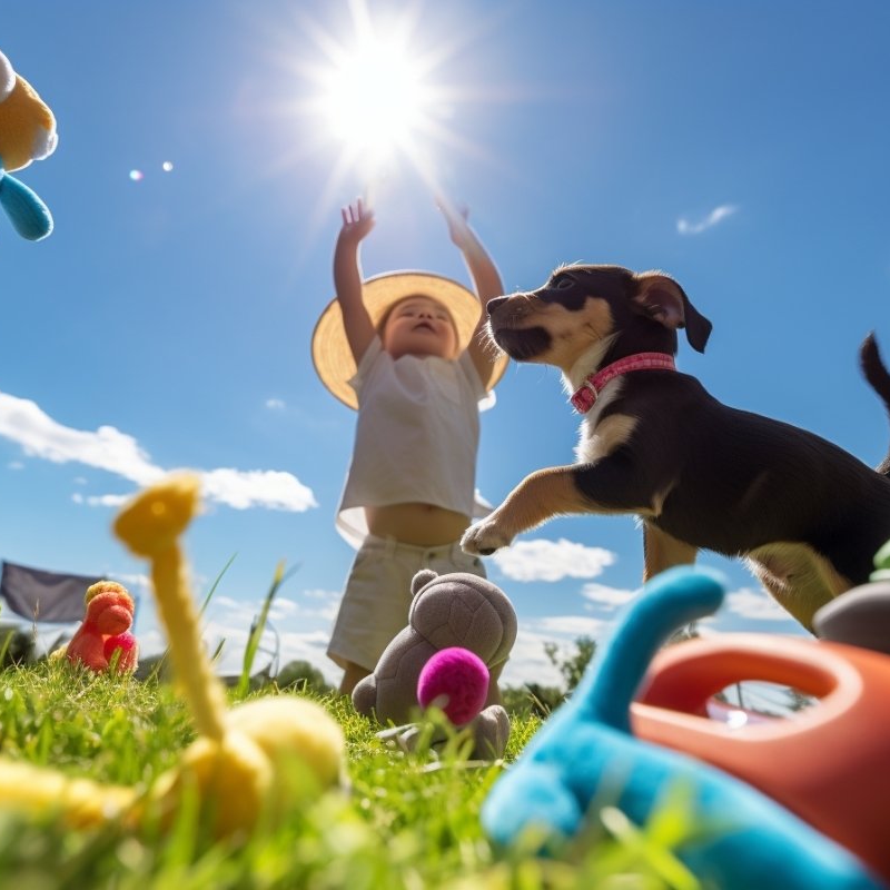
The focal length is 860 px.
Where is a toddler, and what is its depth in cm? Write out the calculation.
Location: (404, 427)
Edges: (348, 691), (441, 203)
Span in the image = sqrt((441 - 348)^2 + (691 - 203)^2) = 497 px
Physical span: about 84.6 cm
Distance from the camera = focal length * physical span / span in the image = 860 * 84.6 / 497 = 146.4 cm
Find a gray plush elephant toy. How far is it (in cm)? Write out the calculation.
Location: (434, 634)
Edges: (397, 740), (484, 580)
Span in the image = sqrt((484 - 397)^2 + (740 - 580)^2) = 182 px
Physical span: about 17.3 cm
Distance from the camera = focal length * physical span / span in the image = 860 * 17.3 / 182 = 81.7 cm
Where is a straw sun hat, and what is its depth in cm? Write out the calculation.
Location: (377, 307)
Edges: (312, 352), (475, 296)
Span in the image = sqrt((475 - 312)^2 + (352 - 296)^2) = 172 px
Physical span: about 33.6 cm
Distance from the camera = focal length * physical span / span in the image = 860 * 33.6 / 172 = 168.0 cm
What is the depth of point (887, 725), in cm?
33.0
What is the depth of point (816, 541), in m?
0.751
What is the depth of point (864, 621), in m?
0.401
